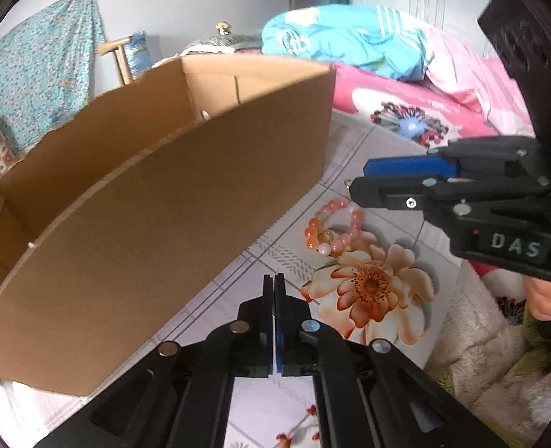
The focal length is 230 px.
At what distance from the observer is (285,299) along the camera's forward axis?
3.66 inches

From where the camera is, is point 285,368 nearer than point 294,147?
Yes

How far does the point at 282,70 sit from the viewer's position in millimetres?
158

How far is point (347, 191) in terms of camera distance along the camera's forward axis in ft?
0.68

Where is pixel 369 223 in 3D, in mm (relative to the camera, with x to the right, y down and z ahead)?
(81, -1, 184)

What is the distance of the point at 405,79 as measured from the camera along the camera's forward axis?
45.1 cm

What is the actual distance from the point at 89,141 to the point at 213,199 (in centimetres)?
21.0

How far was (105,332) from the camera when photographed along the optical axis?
0.09 m

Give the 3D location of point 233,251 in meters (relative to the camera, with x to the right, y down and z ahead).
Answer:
(-0.030, 0.019, 0.156)

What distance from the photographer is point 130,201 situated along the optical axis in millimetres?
69

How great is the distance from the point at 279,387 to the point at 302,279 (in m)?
0.08

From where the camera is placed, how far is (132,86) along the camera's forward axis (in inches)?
7.46

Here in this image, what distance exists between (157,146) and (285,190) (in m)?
0.11

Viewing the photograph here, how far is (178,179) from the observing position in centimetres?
8.4

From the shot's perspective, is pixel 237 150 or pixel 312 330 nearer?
pixel 312 330

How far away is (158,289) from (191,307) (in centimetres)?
3.9

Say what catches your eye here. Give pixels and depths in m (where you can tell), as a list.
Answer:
- bedsheet (376,153)
- bead bracelet (334,227)
- cardboard box (166,216): 0.089 m

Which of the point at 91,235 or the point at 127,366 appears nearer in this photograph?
the point at 91,235
